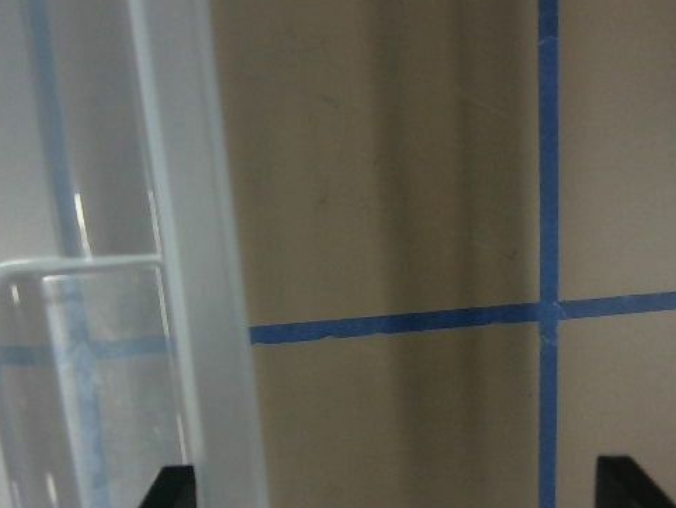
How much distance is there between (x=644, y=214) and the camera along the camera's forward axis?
1.090ft

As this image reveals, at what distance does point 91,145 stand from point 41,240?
5.2 cm

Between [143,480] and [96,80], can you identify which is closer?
[96,80]

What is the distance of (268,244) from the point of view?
320 mm

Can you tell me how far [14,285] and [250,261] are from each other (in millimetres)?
112

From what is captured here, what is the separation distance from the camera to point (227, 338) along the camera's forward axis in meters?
0.33

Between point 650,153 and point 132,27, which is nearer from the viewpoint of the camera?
point 132,27

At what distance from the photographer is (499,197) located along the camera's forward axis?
32.5cm

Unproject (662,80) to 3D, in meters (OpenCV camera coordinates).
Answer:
(0.160, -0.086, 0.318)

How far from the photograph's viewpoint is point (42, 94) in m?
0.30

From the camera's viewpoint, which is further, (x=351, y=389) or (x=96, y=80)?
(x=351, y=389)

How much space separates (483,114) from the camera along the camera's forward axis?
1.035 feet

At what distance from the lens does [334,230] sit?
32.2 cm

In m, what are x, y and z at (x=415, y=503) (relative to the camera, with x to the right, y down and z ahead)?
(0.042, 0.135, 0.356)

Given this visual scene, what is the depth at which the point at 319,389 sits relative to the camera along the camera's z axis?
0.34m

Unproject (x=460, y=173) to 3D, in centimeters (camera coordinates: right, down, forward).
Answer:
(6.1, -4.0, 32.1)

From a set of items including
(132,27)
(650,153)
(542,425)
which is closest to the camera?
(132,27)

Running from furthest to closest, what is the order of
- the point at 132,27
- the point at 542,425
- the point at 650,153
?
the point at 542,425
the point at 650,153
the point at 132,27

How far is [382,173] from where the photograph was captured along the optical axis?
0.32 m

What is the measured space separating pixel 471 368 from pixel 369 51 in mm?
169

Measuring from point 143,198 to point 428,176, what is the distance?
138 millimetres

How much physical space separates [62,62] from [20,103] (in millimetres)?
27

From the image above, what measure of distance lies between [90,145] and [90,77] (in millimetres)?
31
